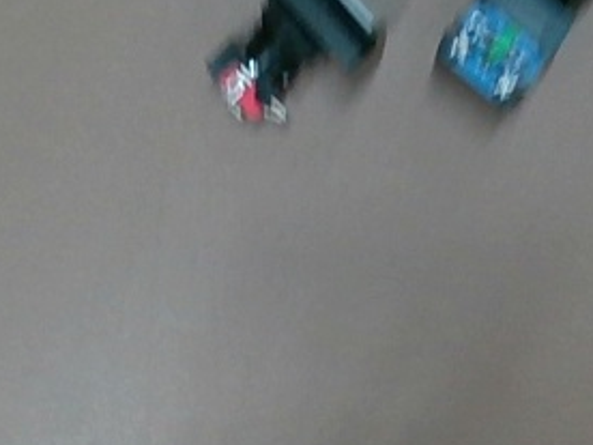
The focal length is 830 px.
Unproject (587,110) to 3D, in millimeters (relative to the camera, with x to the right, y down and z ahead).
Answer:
(115, -44, 325)

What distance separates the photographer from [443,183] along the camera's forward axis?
33.6 cm

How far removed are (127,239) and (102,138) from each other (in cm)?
4.3

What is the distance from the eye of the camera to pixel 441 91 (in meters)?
0.329

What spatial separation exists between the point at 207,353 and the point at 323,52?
0.138 metres

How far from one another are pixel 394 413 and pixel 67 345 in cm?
14.5

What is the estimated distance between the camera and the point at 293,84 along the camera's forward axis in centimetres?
33.3

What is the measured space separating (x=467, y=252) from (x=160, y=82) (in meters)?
0.142

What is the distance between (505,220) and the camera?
33.6cm

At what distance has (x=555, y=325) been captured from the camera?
0.341m

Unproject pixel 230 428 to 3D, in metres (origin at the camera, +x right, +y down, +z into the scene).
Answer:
(-0.029, 0.091, 0.363)

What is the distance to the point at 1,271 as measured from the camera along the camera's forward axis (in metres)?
0.361

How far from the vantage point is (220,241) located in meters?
0.349

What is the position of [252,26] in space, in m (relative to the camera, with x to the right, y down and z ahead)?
(-0.017, -0.076, 0.333)

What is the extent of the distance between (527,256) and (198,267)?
0.137 metres

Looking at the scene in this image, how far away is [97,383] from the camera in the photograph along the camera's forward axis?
1.200 ft

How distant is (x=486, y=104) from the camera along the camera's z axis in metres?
0.328

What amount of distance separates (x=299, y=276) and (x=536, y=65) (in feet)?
0.416
